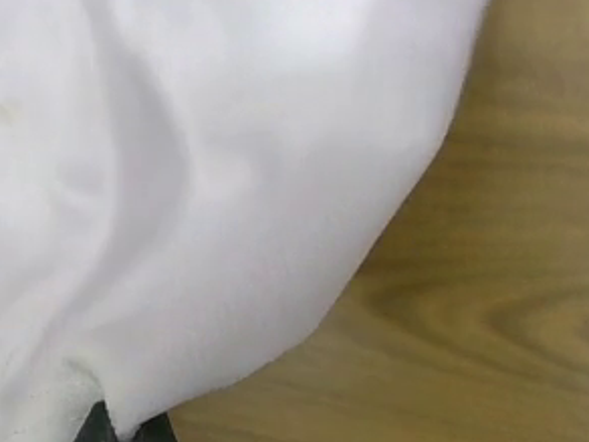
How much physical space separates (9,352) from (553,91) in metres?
0.15

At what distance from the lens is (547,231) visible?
0.20 meters

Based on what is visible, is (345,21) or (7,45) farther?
(7,45)

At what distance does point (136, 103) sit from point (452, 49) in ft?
0.25

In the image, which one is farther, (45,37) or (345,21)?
(45,37)

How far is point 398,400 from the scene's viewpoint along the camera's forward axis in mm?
214

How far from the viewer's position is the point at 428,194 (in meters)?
0.20

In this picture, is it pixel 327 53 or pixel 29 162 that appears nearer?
pixel 327 53

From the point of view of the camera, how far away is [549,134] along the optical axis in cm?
19.6

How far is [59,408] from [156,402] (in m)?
0.04

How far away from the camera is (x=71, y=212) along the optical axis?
0.700 ft

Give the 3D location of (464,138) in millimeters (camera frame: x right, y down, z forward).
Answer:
(39, -19, 200)

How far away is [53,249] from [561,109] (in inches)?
5.19

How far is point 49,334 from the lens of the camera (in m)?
0.20

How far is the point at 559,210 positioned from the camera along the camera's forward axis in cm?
19.8

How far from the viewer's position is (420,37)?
18.7 cm

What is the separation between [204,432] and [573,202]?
0.380 feet

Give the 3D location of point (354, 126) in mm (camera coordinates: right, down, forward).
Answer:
(13, -21, 189)

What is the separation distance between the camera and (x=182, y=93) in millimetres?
202

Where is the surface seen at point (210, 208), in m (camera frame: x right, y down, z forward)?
(-0.021, -0.003, 0.198)
